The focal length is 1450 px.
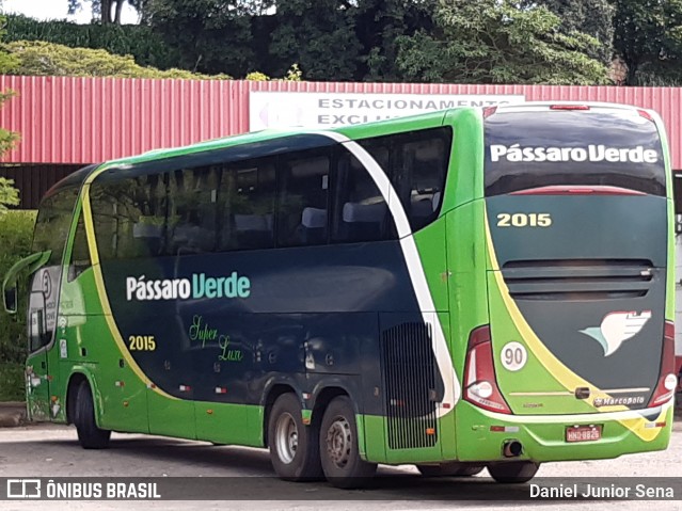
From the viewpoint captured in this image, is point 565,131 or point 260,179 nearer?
point 565,131

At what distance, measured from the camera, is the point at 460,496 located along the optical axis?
14.1 metres

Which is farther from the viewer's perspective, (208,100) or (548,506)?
(208,100)

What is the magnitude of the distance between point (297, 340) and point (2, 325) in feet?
37.9

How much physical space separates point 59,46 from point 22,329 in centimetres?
3186

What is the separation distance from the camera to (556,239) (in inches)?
511

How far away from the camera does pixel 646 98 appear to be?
86.0ft

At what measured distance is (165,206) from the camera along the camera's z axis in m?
17.8

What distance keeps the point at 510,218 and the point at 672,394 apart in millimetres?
2445

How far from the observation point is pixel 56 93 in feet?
84.5

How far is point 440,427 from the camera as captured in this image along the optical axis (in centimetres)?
1309

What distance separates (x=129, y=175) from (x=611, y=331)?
7803 millimetres

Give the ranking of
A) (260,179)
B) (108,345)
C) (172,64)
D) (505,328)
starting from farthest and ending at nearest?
1. (172,64)
2. (108,345)
3. (260,179)
4. (505,328)

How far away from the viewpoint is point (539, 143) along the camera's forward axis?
43.0 ft

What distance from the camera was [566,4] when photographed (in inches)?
2271

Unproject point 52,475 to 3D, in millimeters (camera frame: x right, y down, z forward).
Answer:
(-3205, 2446, 16139)

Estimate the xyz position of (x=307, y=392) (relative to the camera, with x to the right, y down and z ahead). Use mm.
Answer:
(-340, 1404, 14914)

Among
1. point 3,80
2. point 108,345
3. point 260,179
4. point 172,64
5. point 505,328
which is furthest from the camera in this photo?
point 172,64

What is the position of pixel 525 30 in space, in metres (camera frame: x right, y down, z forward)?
(6.79, -8.28, 53.38)

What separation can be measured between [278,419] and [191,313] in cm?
225

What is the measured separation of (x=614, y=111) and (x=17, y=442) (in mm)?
11086

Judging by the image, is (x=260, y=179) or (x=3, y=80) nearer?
(x=260, y=179)

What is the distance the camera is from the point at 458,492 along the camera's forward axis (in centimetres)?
1453
